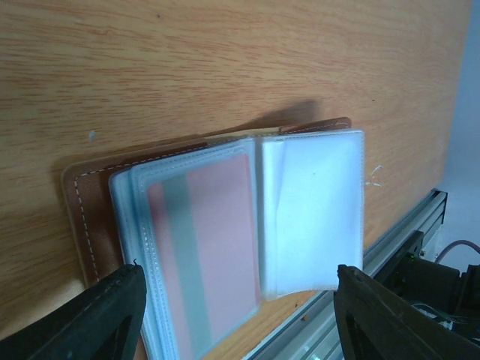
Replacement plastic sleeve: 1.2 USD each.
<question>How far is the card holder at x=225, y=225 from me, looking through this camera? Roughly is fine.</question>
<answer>13 cm</answer>
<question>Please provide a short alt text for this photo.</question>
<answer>A brown wallet with clear plastic sleeves lies on a wooden surface in front of a dark gripper.</answer>
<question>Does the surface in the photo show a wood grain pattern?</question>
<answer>Yes, it does.</answer>
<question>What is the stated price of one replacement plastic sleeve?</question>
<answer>The stated price is 1.2 USD.</answer>
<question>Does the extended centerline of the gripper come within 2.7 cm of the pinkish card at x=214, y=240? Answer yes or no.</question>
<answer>yes</answer>
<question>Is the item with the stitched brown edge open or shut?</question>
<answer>It is open.</answer>
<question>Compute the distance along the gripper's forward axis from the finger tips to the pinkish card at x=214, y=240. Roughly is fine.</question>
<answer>3 cm</answer>
